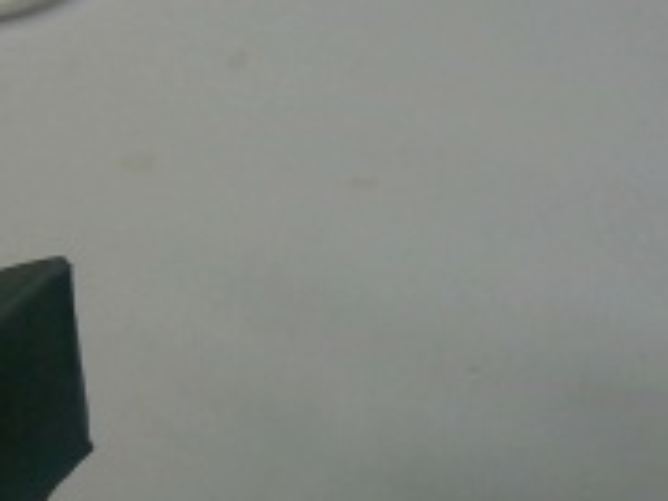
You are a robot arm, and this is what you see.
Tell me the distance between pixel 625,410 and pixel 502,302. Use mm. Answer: 34 millimetres
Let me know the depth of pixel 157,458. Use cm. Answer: 16.4 centimetres
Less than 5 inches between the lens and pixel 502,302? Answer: no
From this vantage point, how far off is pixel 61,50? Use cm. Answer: 23.8 centimetres
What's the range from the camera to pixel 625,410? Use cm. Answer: 15.9 centimetres
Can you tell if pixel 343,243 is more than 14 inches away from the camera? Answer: no
